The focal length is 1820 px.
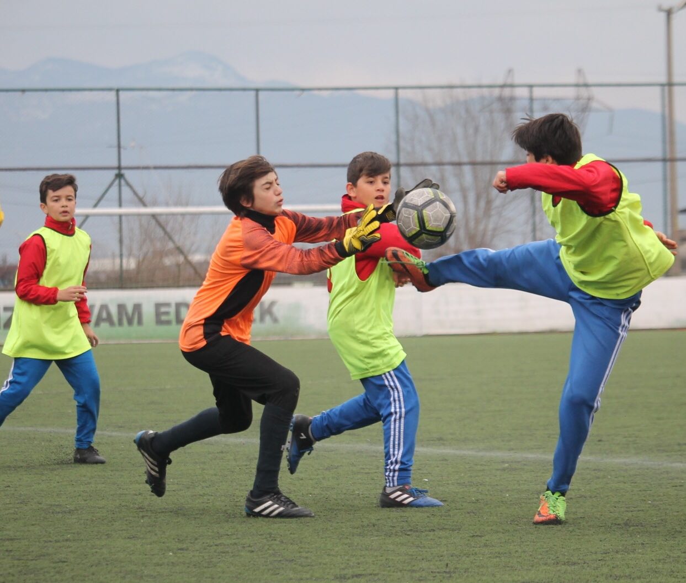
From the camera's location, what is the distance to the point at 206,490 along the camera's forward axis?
353 inches

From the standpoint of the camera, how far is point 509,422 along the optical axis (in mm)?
12931

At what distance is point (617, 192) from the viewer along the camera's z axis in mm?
7166

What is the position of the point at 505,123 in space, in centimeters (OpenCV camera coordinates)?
(381, -394, 4259)

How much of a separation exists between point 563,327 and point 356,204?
70.2 ft

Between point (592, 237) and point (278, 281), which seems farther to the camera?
point (278, 281)

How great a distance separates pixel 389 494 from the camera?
26.8 ft

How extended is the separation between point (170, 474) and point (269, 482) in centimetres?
197

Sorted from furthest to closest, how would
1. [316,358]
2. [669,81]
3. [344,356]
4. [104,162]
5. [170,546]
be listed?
[669,81]
[104,162]
[316,358]
[344,356]
[170,546]

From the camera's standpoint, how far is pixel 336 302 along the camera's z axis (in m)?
8.67

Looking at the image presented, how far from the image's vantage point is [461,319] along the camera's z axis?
29570 millimetres

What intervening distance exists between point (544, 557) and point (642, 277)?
1.56 m

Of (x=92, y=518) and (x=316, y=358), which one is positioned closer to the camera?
(x=92, y=518)

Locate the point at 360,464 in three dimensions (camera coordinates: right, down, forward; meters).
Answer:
(0.10, 0.98, 10.25)

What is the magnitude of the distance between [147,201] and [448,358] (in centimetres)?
1410

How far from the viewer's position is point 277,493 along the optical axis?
7.92 meters

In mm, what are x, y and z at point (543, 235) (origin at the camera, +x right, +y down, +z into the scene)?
(3934, -1091, 35654)

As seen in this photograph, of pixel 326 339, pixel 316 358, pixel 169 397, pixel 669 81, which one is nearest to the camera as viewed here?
pixel 169 397

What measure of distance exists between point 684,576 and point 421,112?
116 ft

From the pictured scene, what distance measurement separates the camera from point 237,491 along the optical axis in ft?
29.2

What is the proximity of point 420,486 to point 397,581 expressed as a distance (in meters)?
3.14

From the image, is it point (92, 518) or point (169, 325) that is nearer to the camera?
point (92, 518)

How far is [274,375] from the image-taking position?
7930 millimetres
